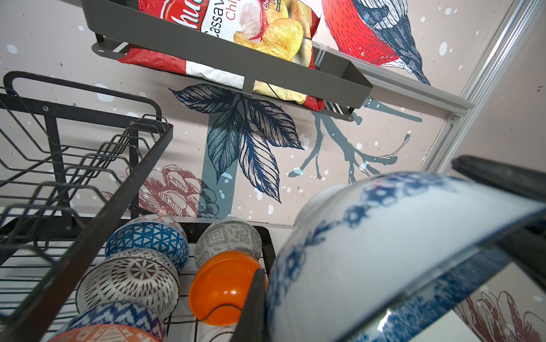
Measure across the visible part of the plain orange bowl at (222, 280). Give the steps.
Physical size ≈ 11.1 cm
Opposite edges: (206, 322), (237, 251)
Size in pixels = √((237 − 206)² + (322 − 251)²) = 77 px
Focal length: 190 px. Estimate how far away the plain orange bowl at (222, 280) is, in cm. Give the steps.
Depth = focal length × physical size / size in pixels = 190 × 11.1 / 77 = 27.4 cm
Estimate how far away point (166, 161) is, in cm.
45.8
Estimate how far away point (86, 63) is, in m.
0.358
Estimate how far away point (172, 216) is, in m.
0.505
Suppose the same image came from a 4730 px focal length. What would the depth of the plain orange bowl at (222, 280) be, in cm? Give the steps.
Depth = focal length × physical size / size in pixels = 4730 × 11.1 / 77 = 681.9 cm
